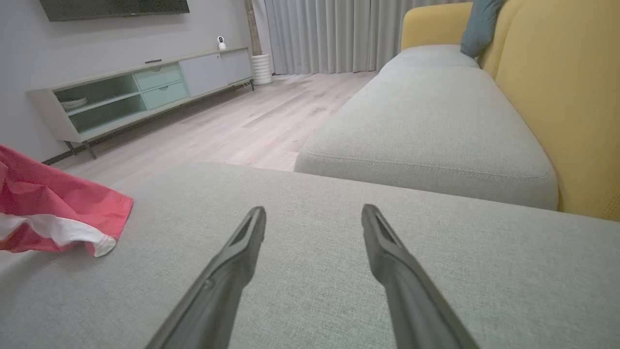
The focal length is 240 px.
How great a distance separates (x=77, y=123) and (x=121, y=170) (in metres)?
0.629

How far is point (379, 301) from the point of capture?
0.676 ft

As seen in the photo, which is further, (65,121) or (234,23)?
(234,23)

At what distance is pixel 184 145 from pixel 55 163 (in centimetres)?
99.7

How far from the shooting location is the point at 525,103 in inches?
26.85

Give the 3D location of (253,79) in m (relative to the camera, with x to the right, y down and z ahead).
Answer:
(-0.736, -1.481, 3.079)

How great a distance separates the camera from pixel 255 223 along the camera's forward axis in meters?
0.095

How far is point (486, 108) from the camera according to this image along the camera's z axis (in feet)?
2.143

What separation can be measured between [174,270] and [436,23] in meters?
2.763

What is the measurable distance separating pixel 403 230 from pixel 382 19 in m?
3.621

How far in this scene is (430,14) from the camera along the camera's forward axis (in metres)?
2.091

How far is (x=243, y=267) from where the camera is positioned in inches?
3.13

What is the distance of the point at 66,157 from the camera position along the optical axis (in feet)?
5.779

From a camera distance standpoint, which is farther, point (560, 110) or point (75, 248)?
point (560, 110)

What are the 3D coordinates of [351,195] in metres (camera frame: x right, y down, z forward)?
(0.062, 0.003, 0.357)

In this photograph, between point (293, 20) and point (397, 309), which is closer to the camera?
point (397, 309)

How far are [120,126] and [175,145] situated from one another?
0.498 m

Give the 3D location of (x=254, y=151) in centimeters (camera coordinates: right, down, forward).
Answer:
(-34.1, -25.6, 145.7)

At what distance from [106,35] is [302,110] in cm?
169.1

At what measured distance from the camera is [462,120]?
0.576 m

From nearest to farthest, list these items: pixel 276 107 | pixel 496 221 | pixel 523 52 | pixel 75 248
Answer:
pixel 496 221 < pixel 75 248 < pixel 523 52 < pixel 276 107

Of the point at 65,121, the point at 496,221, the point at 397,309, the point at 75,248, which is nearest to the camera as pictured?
the point at 397,309

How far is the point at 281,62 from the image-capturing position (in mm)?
3826
